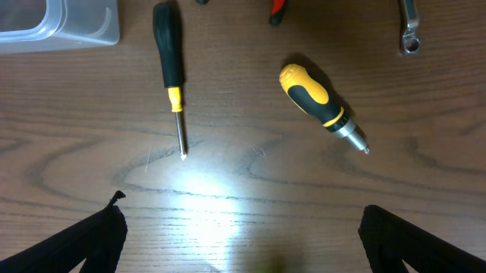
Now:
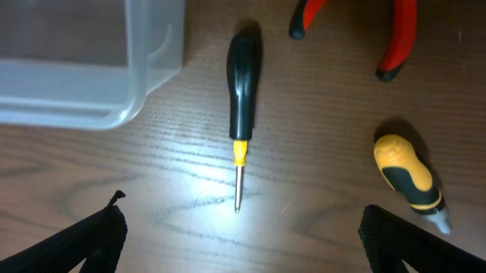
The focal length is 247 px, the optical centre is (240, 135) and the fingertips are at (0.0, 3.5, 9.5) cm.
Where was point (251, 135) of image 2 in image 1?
[184, 87]
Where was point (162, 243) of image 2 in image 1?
[126, 205]
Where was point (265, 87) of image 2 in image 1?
[188, 46]
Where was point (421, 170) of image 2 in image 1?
[316, 86]
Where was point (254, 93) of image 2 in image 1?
[180, 51]
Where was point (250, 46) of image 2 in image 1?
[167, 11]
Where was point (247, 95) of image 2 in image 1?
[171, 48]
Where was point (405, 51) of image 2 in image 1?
out of view
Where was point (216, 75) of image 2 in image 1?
[149, 42]
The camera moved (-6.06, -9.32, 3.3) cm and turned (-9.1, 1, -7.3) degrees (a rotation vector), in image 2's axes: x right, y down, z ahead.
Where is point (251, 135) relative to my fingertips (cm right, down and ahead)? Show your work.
In image 1: (184, 87)
Lens distortion: small
With the camera's turn undone = (184, 87) rotated by (9.1, -1, 7.3) degrees = (186, 37)
Disparity in y = 37 − 135 = -98 px
Pixels from centre = 37 − 135 = -98 px
Depth = (focal length × move down − pixels from centre × move ahead) ÷ disparity = (247 × (-9.32) − (-98) × 3.3) ÷ (-98) = (-2302.04 − (-323.4)) ÷ (-98) = -1978.64 ÷ (-98) = 20.2 cm
Right of the camera = (x − centre x) × depth ÷ focal length = (251 − 240) × 20.2 ÷ 247 = 0.9 cm
Down from the camera = (y − centre y) × depth ÷ focal length = (135 − 135) × 20.2 ÷ 247 = 0.0 cm
Offset = (right, down, depth) − fingertips = (0.9, 0.0, 20.2) − (0.0, 3.5, 9.5) = (0.9, -3.5, 10.7) cm
Between the fingers? no
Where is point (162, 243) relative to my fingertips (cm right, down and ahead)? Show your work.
In image 1: (126, 205)
Lens distortion: small
With the camera's turn undone = (126, 205) rotated by (9.1, -1, 7.3) degrees = (119, 150)
Disparity in y = 150 − 243 = -93 px
Pixels from centre = 150 − 135 = 15 px
Depth = (focal length × move down − pixels from centre × move ahead) ÷ disparity = (247 × (-9.32) − 15 × 3.3) ÷ (-93) = (-2302.04 − 49.5) ÷ (-93) = -2351.54 ÷ (-93) = 25.3 cm
Right of the camera = (x − centre x) × depth ÷ focal length = (162 − 240) × 25.3 ÷ 247 = -8.0 cm
Down from the camera = (y − centre y) × depth ÷ focal length = (243 − 135) × 25.3 ÷ 247 = 11.1 cm
Offset = (right, down, depth) − fingertips = (-8.0, 11.1, 25.3) − (0.0, 3.5, 9.5) = (-8.0, 7.6, 15.8) cm
Between the fingers? no
